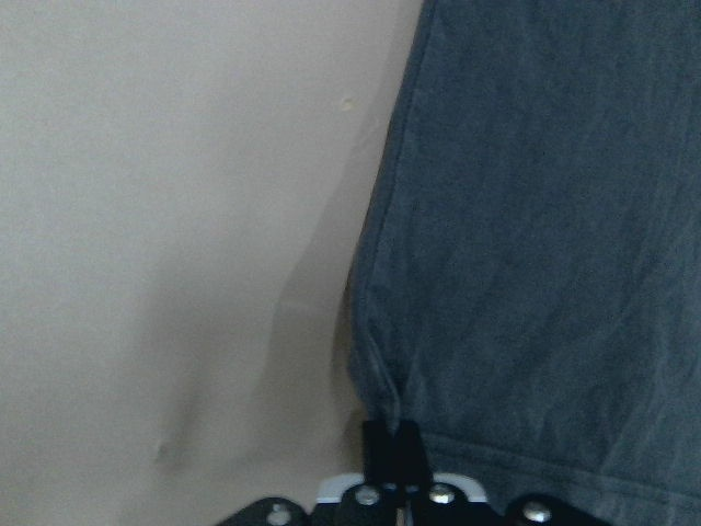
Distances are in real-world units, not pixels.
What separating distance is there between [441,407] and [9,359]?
0.426ft

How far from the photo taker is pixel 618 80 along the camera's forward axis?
0.208 metres

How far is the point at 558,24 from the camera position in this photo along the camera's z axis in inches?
7.80

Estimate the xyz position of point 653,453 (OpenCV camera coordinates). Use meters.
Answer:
(0.119, 0.074, 0.200)

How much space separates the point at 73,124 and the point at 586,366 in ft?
0.633

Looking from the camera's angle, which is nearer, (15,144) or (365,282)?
(15,144)

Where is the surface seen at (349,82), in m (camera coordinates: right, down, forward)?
(0.000, -0.061, 0.171)

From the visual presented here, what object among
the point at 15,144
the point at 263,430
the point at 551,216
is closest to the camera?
the point at 15,144

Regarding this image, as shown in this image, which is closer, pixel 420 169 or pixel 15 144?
pixel 15 144

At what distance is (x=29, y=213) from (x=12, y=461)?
0.068 metres

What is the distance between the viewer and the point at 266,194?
16.1 centimetres

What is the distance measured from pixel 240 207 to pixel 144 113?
3.8 centimetres

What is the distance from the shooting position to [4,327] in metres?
0.137

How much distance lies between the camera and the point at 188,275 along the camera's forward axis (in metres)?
0.153

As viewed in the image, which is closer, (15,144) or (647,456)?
(15,144)

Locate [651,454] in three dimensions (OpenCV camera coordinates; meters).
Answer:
(0.118, 0.074, 0.200)

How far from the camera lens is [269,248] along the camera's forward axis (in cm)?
16.2

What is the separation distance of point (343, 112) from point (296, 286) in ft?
0.197

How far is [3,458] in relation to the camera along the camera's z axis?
13.7 centimetres

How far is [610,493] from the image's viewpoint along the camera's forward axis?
0.191 metres

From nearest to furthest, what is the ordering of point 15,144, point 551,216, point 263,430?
point 15,144
point 263,430
point 551,216

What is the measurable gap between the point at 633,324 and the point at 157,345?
17.9 cm

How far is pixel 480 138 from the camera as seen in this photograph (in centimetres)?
18.5
